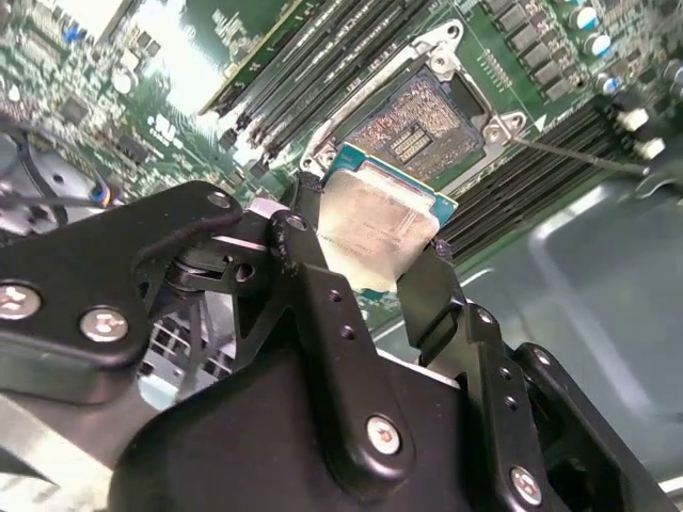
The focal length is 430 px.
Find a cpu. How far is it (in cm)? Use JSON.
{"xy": [368, 220], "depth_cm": 14.3}
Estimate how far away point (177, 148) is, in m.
0.225
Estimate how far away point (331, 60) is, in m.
0.197
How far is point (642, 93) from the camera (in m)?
0.200
